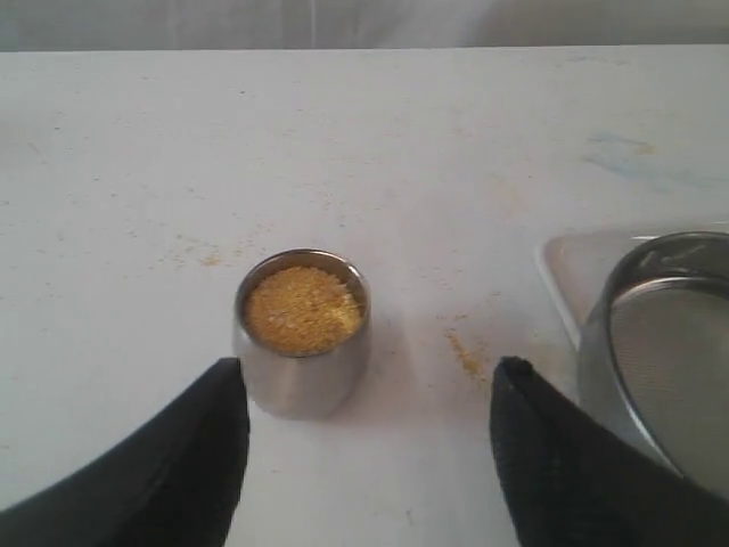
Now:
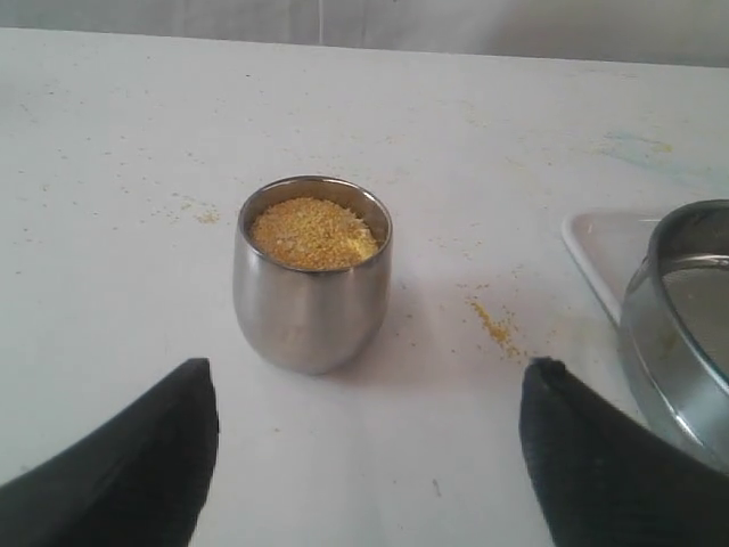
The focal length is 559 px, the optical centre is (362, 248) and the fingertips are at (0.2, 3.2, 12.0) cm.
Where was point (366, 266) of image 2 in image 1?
[348, 342]
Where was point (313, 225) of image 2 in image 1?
[301, 298]
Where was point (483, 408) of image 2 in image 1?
[454, 440]
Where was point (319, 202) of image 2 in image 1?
[307, 271]
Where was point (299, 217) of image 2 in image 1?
[289, 290]
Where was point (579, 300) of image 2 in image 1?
[546, 326]
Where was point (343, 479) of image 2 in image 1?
[332, 513]
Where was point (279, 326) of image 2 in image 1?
[273, 395]
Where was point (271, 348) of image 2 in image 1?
[268, 405]
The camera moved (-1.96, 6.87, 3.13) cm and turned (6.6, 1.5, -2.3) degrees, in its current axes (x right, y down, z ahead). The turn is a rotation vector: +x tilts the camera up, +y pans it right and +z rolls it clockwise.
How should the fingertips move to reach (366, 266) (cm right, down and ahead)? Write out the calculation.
Same point in image 1: (348, 342)
Lens distortion: small
Corrected for the turn = (348, 342) rotated by (-6.6, -1.5, 2.3) degrees = (328, 409)
Shift in y = 409 - 266 = 143 px
Pixels from centre = 409 - 248 = 161 px
Depth = (focal length * move down - pixels from centre * move ahead) / shift = (559 * 6.87 - 161 * 3.13) / 143 = (3840.33 - 503.93) / 143 = 3336.4 / 143 = 23.3 cm
Right of the camera = (x - centre x) * depth / focal length = (366 - 362) * 23.3 / 559 = 0.2 cm
Down from the camera = (y - centre y) * depth / focal length = (266 - 248) * 23.3 / 559 = 0.8 cm
From the fingertips = (right, down, depth) - fingertips = (0.2, 0.8, 23.3) - (0.2, 3.2, 12.0) = (0.0, -2.4, 11.3) cm
Between the fingers? no
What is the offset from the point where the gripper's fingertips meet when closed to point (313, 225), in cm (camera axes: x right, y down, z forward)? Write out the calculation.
Same point in image 1: (301, 298)
Lens distortion: small
Corrected for the turn = (301, 298) rotated by (-6.6, -1.5, 2.3) degrees = (282, 361)
Shift in y = 361 - 225 = 136 px
Pixels from centre = 361 - 248 = 113 px
Depth = (focal length * move down - pixels from centre * move ahead) / shift = (559 * 6.87 - 113 * 3.13) / 136 = (3840.33 - 353.69) / 136 = 3486.64 / 136 = 25.6 cm
Right of the camera = (x - centre x) * depth / focal length = (313 - 362) * 25.6 / 559 = -2.2 cm
Down from the camera = (y - centre y) * depth / focal length = (225 - 248) * 25.6 / 559 = -1.1 cm
From the fingertips = (right, down, depth) - fingertips = (-2.2, -1.1, 25.6) - (0.2, 3.2, 12.0) = (-2.4, -4.3, 13.6) cm
Between the fingers? no
